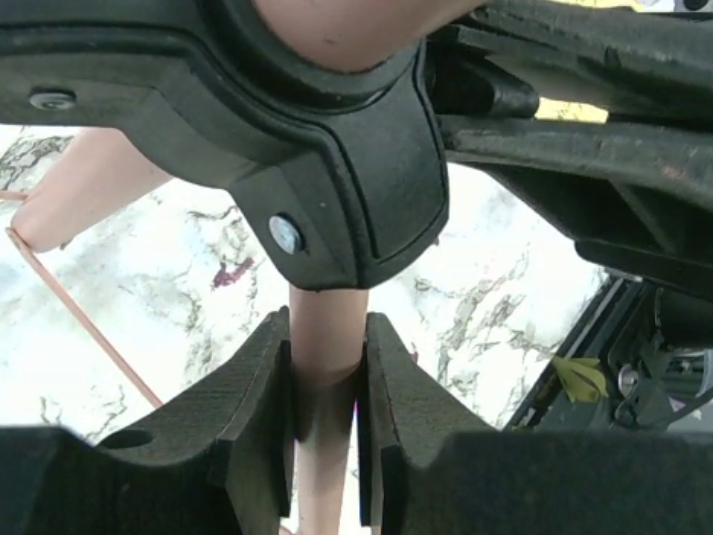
Question: I need to know: is the pink leg at [323, 383] nearer the camera than the black hub at [246, 78] is? Write 1 for yes and 0 for no.
Answer: 0

Question: Tell which is farther away: pixel [518, 227] or pixel [287, 429].
Answer: pixel [518, 227]

Question: Estimate how far from the lens pixel [369, 148] is. Round it. Write numbers in words.
Answer: seven centimetres

Question: Can you measure the black hub at [246, 78] to the pink leg at [323, 383]? Round it. Write numbers in words.
Answer: eight centimetres

Question: Is it the case that pixel [136, 96] is closer to the camera than pixel [466, 401]? Write 1 for yes and 0 for no.
Answer: 1

Question: Identify the one closer to the camera: pixel [15, 400] or pixel [634, 160].
Answer: pixel [634, 160]

Question: I'd like to know the distance between pixel [369, 148] and pixel [518, 227]. Round it. Write numbers in words.
Answer: forty centimetres

